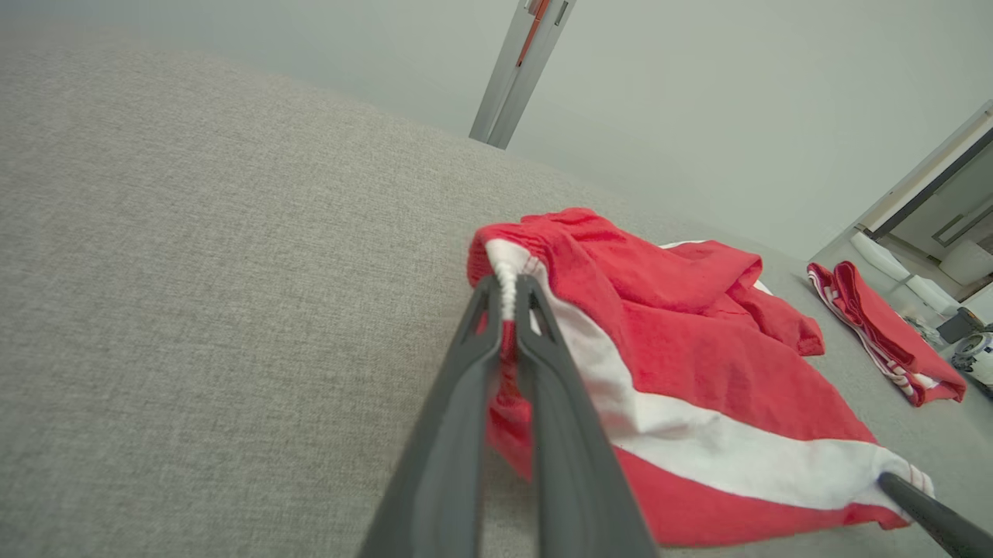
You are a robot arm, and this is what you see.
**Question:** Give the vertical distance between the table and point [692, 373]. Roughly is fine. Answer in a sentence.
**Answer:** Relative to the table, the height of point [692, 373] is 41 mm.

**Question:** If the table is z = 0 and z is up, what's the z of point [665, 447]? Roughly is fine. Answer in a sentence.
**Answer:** Measured up from the table, point [665, 447] is at 17 mm.

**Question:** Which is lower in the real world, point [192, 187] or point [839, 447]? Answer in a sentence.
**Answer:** The one that's lower is point [192, 187].

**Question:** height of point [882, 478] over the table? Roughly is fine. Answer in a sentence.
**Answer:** Relative to the table, the height of point [882, 478] is 27 mm.

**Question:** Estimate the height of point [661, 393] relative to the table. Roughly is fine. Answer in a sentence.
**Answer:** Point [661, 393] is 39 mm above the table.

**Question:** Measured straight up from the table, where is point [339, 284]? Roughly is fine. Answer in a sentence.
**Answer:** Point [339, 284] is 0 mm above the table.

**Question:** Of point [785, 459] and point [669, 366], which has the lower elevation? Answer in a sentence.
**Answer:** Of point [785, 459] and point [669, 366], point [785, 459] is lower.

